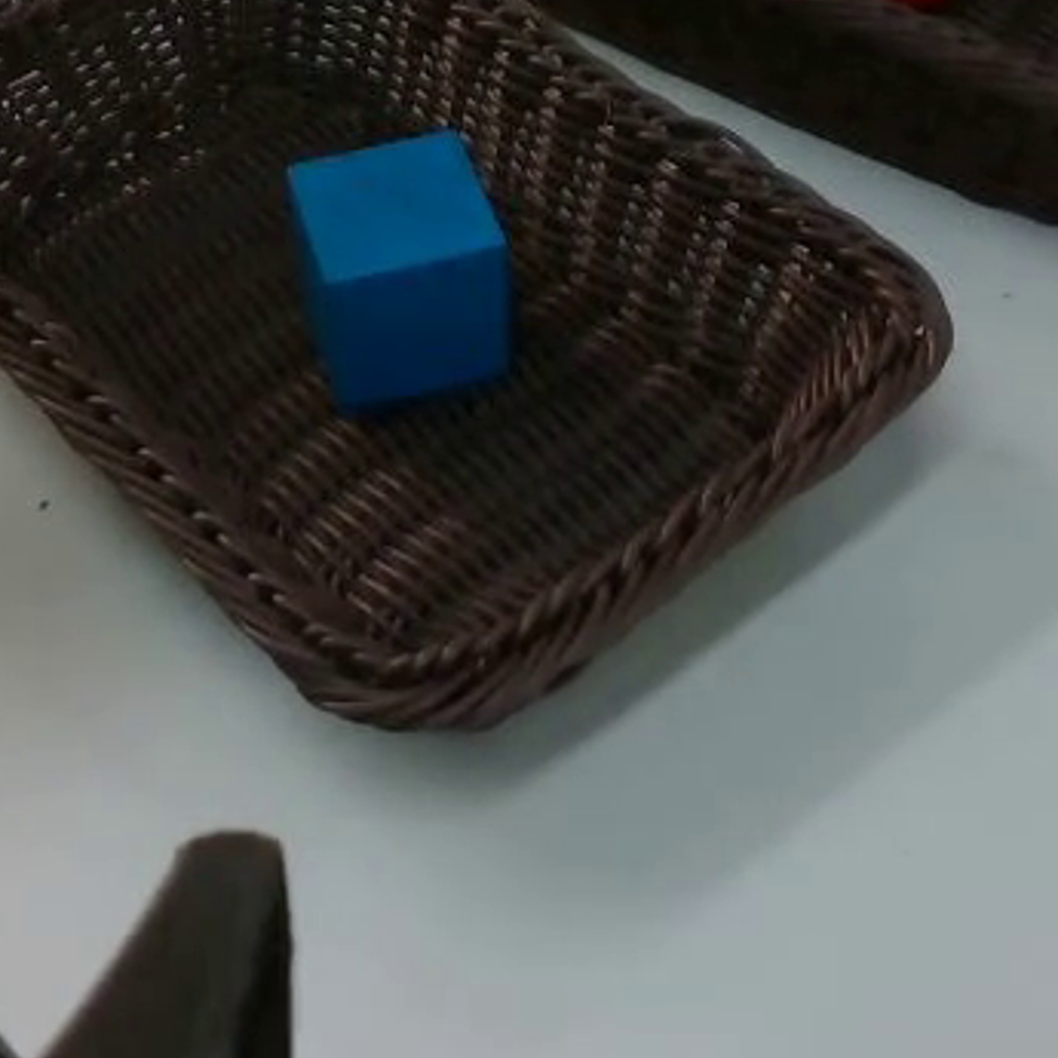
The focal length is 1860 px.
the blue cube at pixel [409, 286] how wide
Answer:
About 5.3 centimeters across.
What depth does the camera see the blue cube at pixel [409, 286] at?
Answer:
The blue cube at pixel [409, 286] sits about 48.5 centimeters away.
